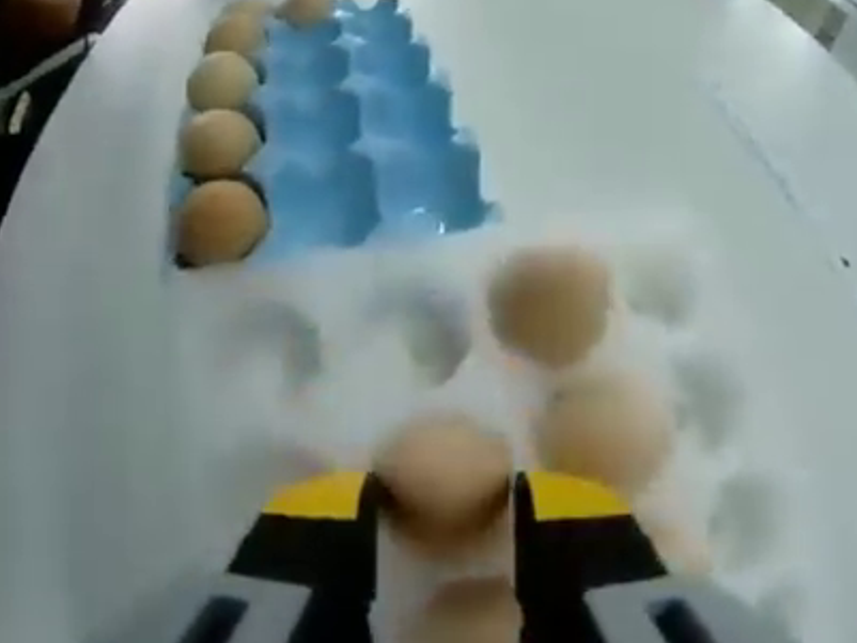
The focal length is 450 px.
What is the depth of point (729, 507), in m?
0.12
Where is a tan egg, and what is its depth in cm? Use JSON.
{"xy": [603, 430], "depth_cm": 12.3}
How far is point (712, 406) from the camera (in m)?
0.14
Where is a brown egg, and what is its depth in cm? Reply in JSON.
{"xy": [548, 293], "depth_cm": 14.4}
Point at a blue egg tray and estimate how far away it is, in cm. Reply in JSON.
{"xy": [362, 163], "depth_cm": 18.6}
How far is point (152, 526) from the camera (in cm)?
11.9
